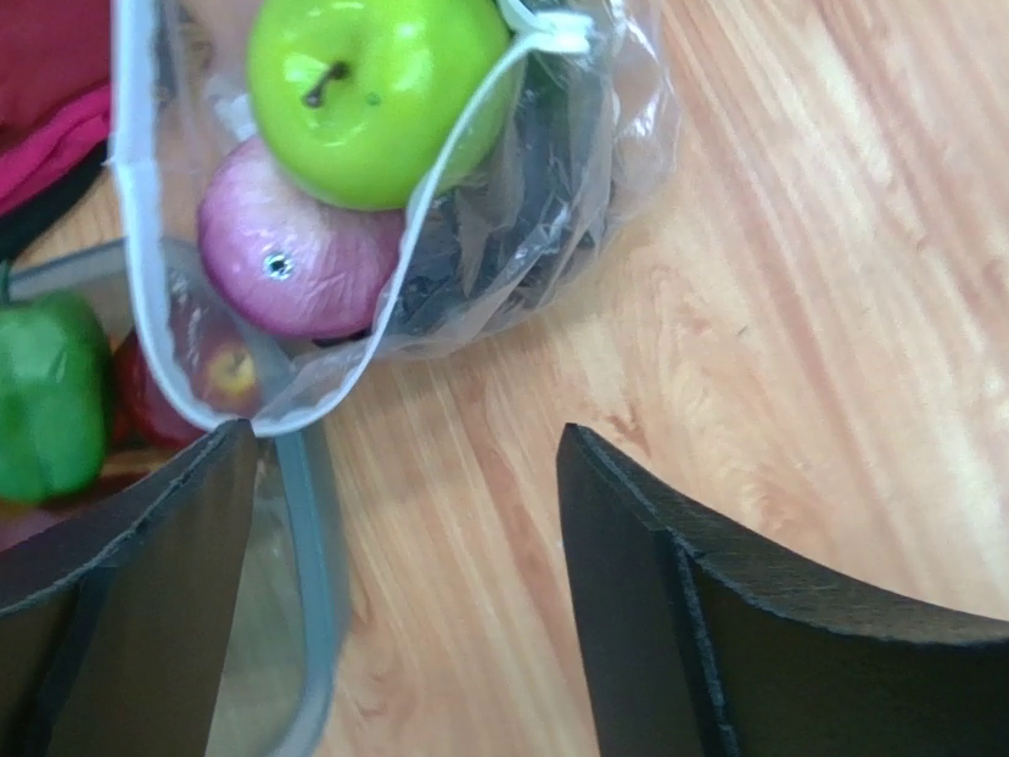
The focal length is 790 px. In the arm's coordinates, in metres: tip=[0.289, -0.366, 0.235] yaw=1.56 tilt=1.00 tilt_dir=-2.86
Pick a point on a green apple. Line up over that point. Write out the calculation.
Green apple: at (381, 32)
Where the gripper would land: (613, 424)
Error right in the picture: about -0.031 m
Error up in the picture: about 0.109 m
Picture right, in the arm's axes = (cos(yaw), sin(yaw)) = (cos(1.56), sin(1.56)) = (0.011, 1.000)
Picture up, in the arm's axes = (-sin(yaw), cos(yaw)) = (-1.000, 0.011)
Move = error right * picture right + error up * picture up = -0.031 * (0.011, 1.000) + 0.109 * (-1.000, 0.011) = (-0.109, -0.030) m
Target = tip + move = (0.289, -0.366) + (-0.109, -0.030) = (0.180, -0.396) m
Distance to move = sqrt((-0.109)^2 + (-0.030)^2) = 0.113 m
Lined up already (within 0.02 m)? 0.113 >= 0.02, so no
